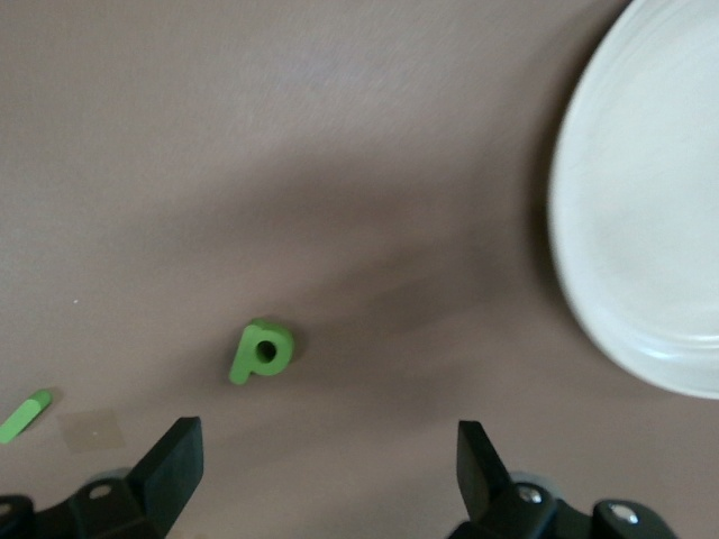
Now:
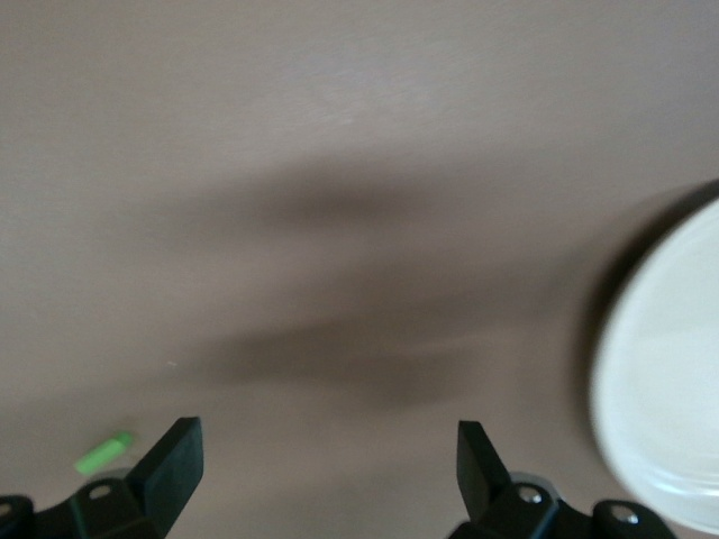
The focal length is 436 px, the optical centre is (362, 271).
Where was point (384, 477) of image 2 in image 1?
[341, 399]
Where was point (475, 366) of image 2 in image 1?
[417, 252]
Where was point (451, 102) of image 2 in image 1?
out of view
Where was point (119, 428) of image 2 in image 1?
[37, 386]
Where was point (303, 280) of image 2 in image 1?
[200, 178]
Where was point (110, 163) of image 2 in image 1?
out of view
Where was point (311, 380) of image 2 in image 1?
[235, 297]
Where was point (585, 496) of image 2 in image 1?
[573, 388]
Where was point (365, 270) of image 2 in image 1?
[267, 155]
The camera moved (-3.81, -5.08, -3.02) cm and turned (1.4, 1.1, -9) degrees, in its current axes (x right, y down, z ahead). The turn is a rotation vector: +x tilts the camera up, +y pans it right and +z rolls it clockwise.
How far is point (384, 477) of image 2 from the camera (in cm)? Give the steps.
Match in image 1: (341, 399)
Lens distortion: small
Corrected for the turn = (341, 399) rotated by (-1.4, -1.1, 9) degrees = (312, 405)
Disparity in x = 312 - 384 = -72 px
Pixels from centre = 312 - 362 = -50 px
Depth = (focal length * move right - pixels from centre * move ahead) / disparity = (436 * (-3.81) - (-50) * (-3.02)) / (-72) = (-1661.16 - 151) / (-72) = -1812.16 / (-72) = 25.2 cm
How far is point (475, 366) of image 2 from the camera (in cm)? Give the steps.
Match in image 1: (417, 252)
Lens distortion: small
Corrected for the turn = (417, 252) rotated by (-1.4, -1.1, 9) degrees = (410, 271)
Disparity in y = 271 - 366 = -95 px
Pixels from centre = 271 - 271 = 0 px
Depth = (focal length * move down - pixels from centre * move ahead) / disparity = (436 * (-5.08) - 0 * (-3.02)) / (-95) = (-2214.88 - 0) / (-95) = -2214.88 / (-95) = 23.3 cm
